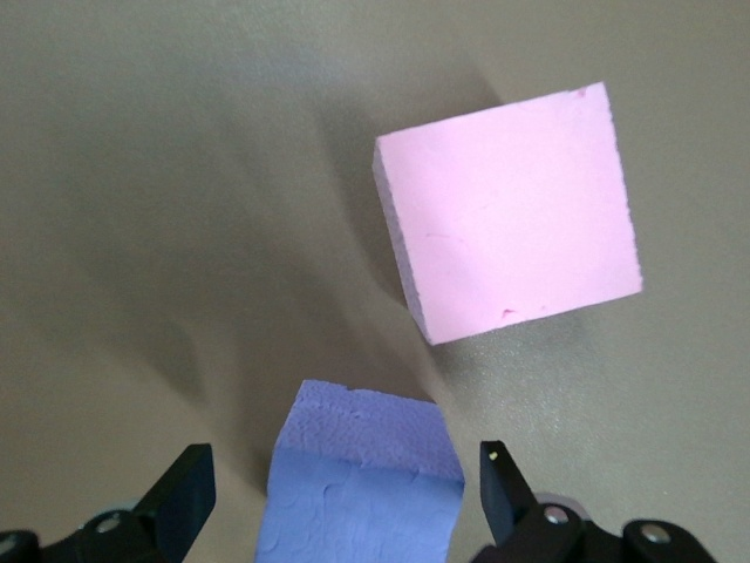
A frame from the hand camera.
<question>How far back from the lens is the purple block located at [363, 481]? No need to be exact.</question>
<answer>0.13 metres</answer>
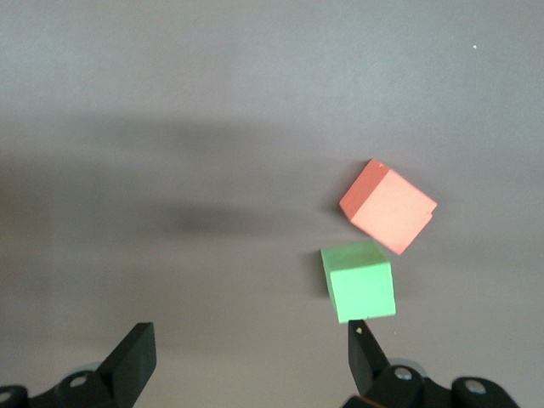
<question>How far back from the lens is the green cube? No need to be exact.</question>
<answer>0.32 metres</answer>
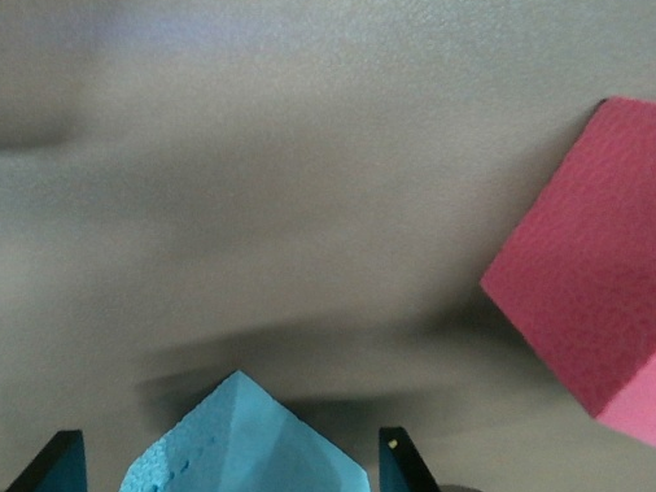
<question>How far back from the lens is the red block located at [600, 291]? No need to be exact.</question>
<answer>0.10 metres</answer>
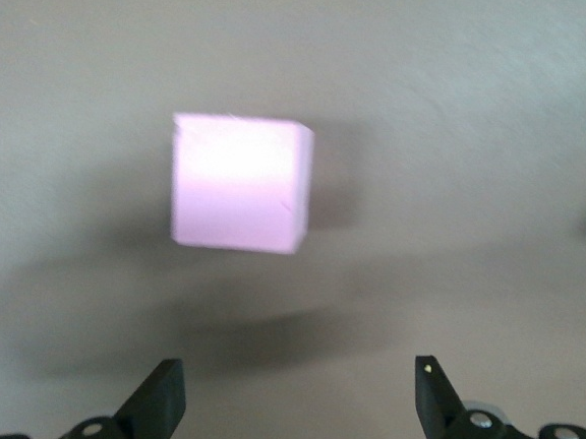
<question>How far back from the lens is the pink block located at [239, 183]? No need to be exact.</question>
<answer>0.19 metres</answer>
